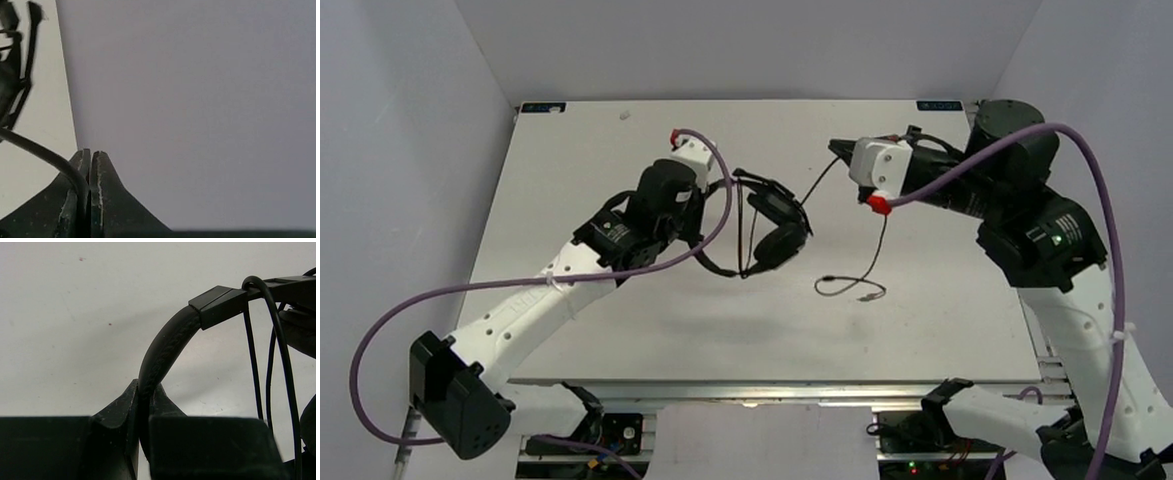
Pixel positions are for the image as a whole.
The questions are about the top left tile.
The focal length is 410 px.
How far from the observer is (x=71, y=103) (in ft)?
2.927

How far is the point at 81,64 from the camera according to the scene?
890 millimetres

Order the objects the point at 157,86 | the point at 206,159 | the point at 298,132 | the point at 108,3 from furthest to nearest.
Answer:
the point at 108,3 → the point at 157,86 → the point at 206,159 → the point at 298,132

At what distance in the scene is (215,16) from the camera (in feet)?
2.455

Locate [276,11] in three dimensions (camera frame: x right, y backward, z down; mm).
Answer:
(195, -701, -178)

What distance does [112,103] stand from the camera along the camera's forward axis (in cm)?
84.3

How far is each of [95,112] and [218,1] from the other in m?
0.332

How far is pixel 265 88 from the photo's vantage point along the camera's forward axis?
2.297ft

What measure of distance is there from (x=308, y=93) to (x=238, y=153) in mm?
146

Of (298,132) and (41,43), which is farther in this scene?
(41,43)

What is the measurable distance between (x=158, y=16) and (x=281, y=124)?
31.4 cm

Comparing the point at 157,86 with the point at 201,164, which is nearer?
the point at 201,164

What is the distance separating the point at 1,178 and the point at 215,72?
1.368 feet

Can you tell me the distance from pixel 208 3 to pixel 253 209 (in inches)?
14.58

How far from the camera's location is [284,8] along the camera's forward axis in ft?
2.279

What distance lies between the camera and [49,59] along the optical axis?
2.789 ft

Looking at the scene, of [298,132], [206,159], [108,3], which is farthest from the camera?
[108,3]

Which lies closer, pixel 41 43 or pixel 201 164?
pixel 201 164

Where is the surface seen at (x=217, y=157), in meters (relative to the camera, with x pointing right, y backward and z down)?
(0.102, -0.730, 0.067)

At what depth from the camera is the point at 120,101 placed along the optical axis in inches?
32.84

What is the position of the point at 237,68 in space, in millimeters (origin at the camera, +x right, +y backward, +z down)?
(136, -724, -88)

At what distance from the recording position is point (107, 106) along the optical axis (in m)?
0.849

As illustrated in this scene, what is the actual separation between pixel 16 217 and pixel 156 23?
753mm
